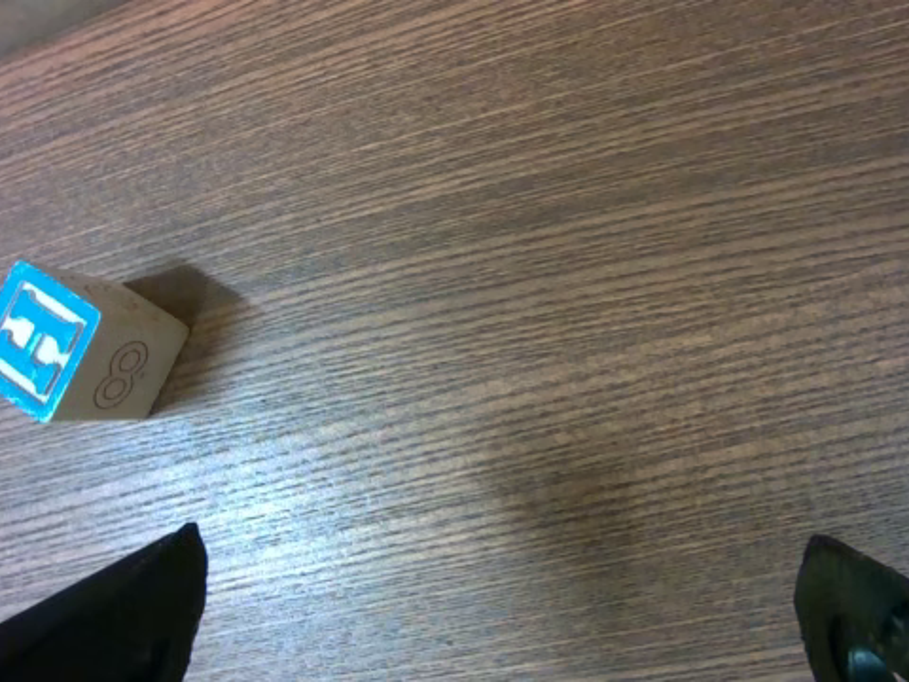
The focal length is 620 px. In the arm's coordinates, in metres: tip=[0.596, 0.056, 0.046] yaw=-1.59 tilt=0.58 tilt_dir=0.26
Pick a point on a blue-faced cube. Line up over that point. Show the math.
Blue-faced cube: pixel (76, 347)
Where the gripper would land: (541, 513)
Gap right in the picture ≈ -0.105 m
Gap up in the picture ≈ 0.038 m
Picture right, in the arm's axes = (cos(yaw), sin(yaw)) = (cos(-1.59), sin(-1.59)) = (-0.019, -1.000)
Picture up, in the arm's axes = (-sin(yaw), cos(yaw)) = (1.000, -0.019)
Move = gap right · picture right + gap up · picture up = -0.105 · (-0.019, -1.000) + 0.038 · (1.000, -0.019) = (0.040, 0.104) m
Target = tip + move = (0.596, 0.056) + (0.040, 0.104) = (0.636, 0.160) m
Distance to move = √(0.040² + 0.104²) = 0.111 m
Already lined up (within 0.02 m)? 0.111 ≥ 0.02, so no
